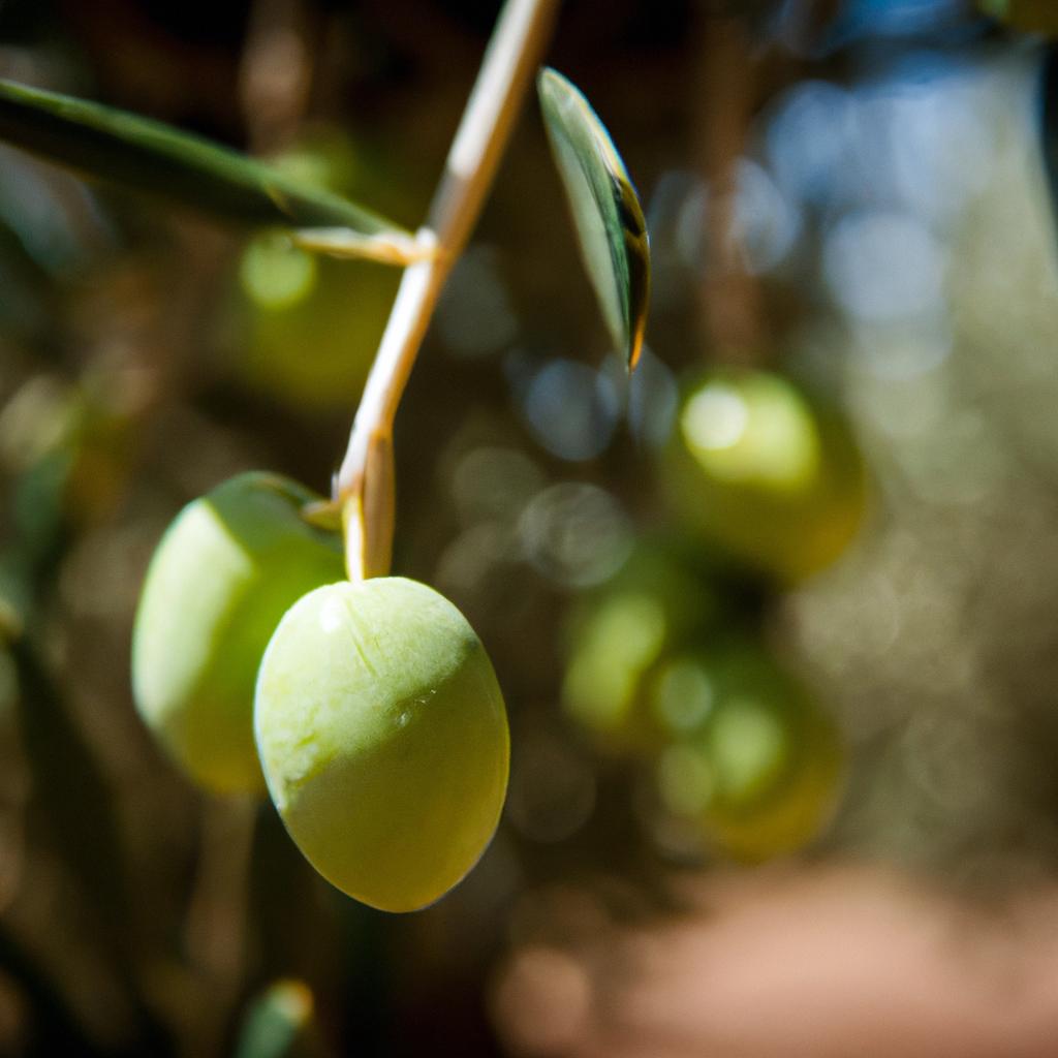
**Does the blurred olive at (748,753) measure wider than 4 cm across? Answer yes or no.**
No.

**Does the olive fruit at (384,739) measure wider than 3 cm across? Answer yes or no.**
No.

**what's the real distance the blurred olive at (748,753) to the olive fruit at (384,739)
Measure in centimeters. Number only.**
6.7

